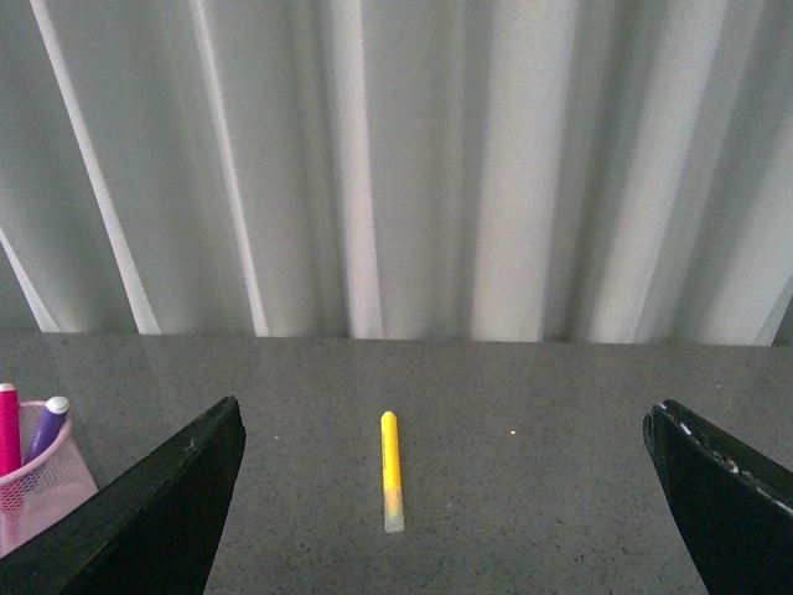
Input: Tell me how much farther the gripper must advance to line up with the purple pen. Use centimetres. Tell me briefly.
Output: Close to 19.8 cm.
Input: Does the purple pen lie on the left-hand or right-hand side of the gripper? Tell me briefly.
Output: That's left.
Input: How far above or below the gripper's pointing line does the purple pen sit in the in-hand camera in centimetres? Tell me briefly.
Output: 18.7 cm down in the wrist view.
